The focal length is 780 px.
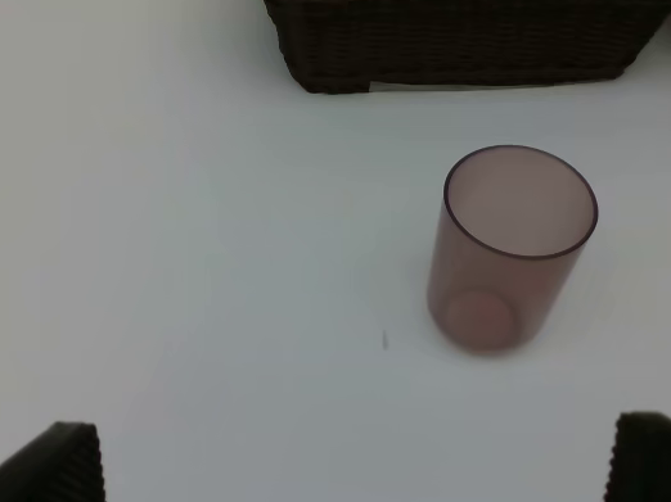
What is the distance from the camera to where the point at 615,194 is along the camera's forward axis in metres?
0.48

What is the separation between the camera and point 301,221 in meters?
0.46

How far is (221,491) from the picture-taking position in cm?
36.0

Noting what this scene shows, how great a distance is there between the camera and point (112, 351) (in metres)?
0.40

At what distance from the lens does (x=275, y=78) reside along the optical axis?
0.54m

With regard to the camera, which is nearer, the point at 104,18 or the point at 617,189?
the point at 617,189

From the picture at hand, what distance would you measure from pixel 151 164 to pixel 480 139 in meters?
0.21

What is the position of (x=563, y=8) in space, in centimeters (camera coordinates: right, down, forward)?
(13.9, -14.8, 47.9)

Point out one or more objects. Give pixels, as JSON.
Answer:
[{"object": "cup", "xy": [509, 249]}]

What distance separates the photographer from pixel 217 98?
523mm

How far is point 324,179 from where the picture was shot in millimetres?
483

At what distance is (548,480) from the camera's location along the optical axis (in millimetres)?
369

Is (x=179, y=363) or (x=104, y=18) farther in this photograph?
(x=104, y=18)

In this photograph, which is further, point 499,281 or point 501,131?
point 501,131

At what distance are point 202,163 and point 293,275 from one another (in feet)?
0.34

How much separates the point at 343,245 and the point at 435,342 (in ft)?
0.26

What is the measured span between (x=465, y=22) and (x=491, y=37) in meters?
0.02

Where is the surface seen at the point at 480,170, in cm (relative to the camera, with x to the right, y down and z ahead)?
(6.9, -3.8, 37.1)
